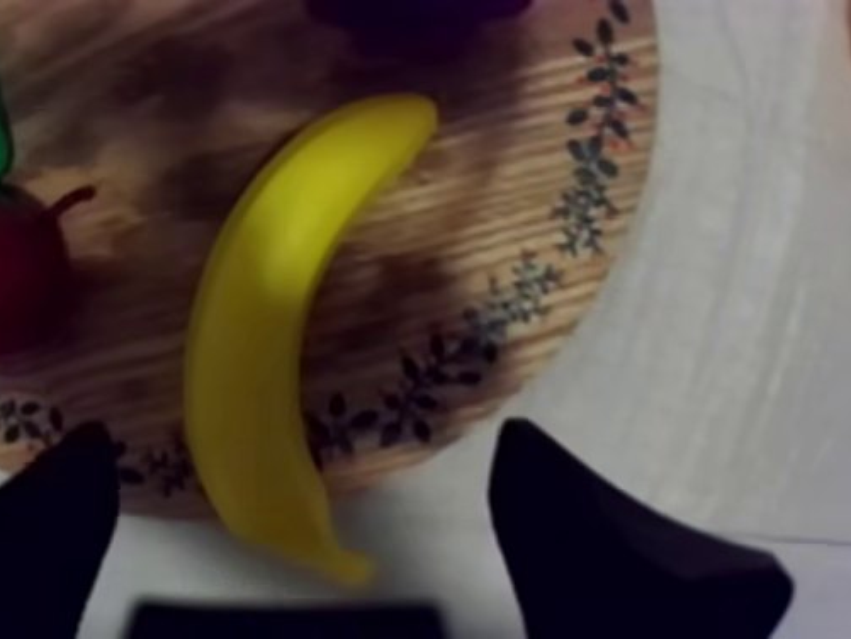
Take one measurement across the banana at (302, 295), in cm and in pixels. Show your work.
Actual span: about 12.4 cm
Edges: (267, 547), (328, 114)
Span in pixels = sqrt((328 - 267)^2 + (547 - 114)^2) = 437 px
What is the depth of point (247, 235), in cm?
16.4
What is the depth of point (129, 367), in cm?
20.2
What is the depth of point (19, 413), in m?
0.200
